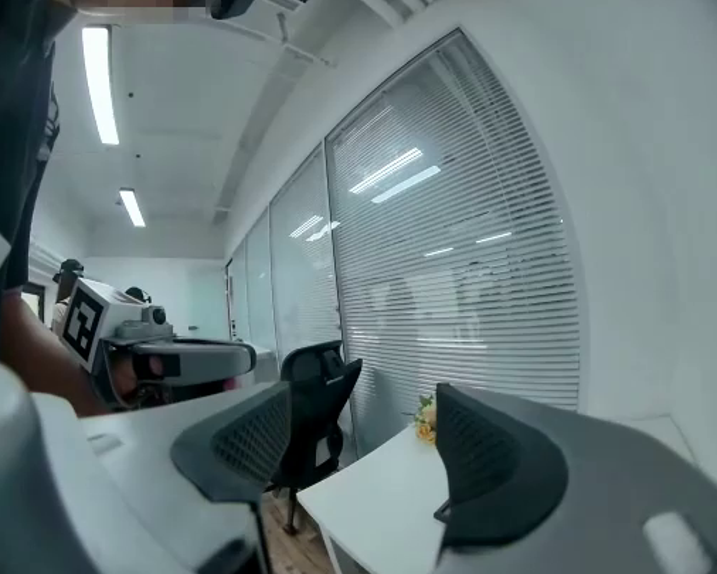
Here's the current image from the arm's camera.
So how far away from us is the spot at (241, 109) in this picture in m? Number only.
1.91
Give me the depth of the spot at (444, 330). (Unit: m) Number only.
0.83
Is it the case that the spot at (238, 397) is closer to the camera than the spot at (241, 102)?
yes
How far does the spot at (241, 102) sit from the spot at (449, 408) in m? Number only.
3.11
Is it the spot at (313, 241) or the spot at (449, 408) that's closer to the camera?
spot at (449, 408)
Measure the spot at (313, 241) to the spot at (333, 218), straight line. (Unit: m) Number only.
0.27
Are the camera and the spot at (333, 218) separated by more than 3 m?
no
